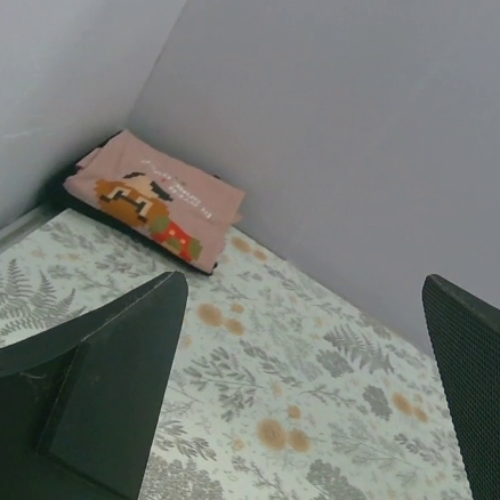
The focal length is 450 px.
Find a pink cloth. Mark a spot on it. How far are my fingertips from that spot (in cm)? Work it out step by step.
Where the fingertips would meet: pixel (300, 284), depth ≈ 14.9 cm
Pink cloth: pixel (158, 194), depth ≈ 65.7 cm
Ahead = object depth − fingertip depth = 65.7 − 14.9 = 50.8 cm
Right of the fingertips ≈ -21.4 cm
Down from the fingertips ≈ -7.0 cm
Total distance = √(ahead² + right² + down²) = √(50.8² + (-21.4)² + (-7.0)²) = 55.6 cm
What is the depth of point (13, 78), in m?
0.394
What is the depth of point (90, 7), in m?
0.439
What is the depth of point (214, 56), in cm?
73.3
